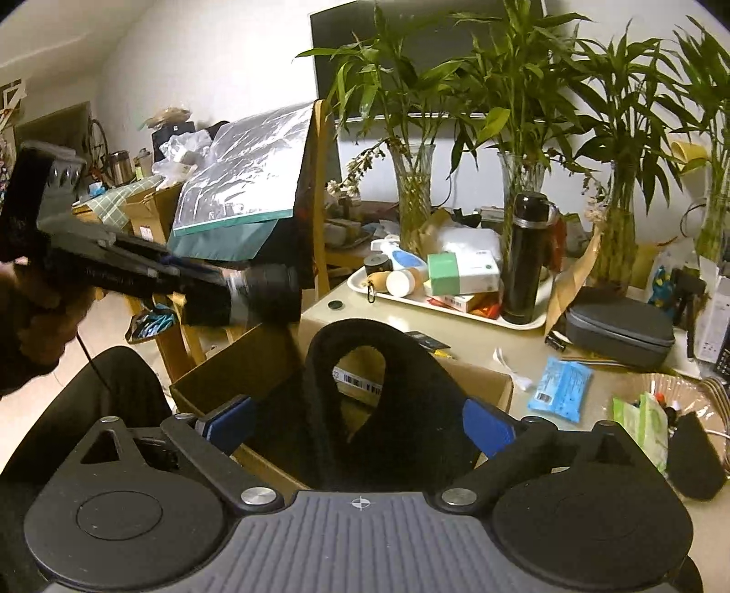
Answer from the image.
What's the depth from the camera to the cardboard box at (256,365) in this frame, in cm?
~35.5 centimeters
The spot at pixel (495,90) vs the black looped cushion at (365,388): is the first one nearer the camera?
no
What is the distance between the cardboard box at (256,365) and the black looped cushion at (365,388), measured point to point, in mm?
~119 millimeters
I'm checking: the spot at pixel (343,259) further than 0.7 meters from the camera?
yes
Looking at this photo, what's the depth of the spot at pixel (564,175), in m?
~0.917 meters
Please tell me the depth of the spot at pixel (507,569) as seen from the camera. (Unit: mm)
~37 millimeters
